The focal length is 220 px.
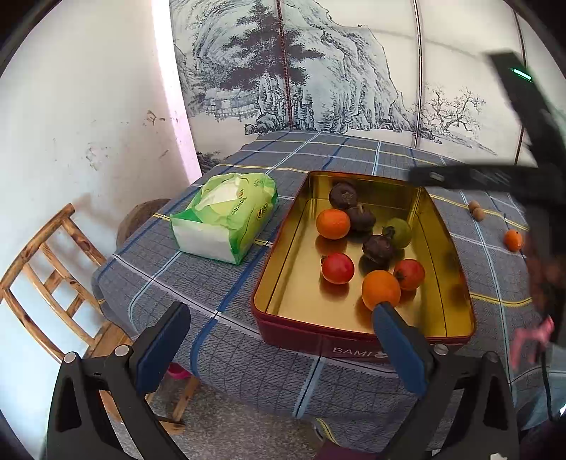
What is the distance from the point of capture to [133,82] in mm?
565

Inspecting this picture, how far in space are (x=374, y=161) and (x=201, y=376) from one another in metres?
0.511

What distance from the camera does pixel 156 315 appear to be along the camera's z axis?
0.628ft

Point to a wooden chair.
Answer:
(53, 283)

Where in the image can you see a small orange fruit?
(512, 240)

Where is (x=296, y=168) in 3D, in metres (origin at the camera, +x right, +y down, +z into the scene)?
(0.031, -0.147, 0.433)

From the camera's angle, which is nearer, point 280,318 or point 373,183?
point 280,318

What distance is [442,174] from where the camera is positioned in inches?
4.17

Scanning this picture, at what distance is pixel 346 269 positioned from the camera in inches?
7.56

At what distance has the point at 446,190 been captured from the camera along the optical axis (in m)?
0.343

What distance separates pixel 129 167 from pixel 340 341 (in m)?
0.954

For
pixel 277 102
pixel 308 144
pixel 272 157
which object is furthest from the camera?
pixel 277 102

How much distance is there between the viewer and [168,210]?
1.155 ft

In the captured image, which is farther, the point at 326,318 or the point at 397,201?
the point at 397,201

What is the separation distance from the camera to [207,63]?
2.075 ft

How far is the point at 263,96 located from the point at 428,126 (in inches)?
25.27

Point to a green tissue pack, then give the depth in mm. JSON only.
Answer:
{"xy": [226, 218], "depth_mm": 219}

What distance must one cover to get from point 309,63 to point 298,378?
2.790ft

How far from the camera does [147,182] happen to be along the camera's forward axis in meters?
0.811

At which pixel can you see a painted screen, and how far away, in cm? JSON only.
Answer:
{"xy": [336, 71], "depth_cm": 57.4}

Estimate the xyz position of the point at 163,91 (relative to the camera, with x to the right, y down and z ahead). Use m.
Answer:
(-0.546, -0.688, 0.729)
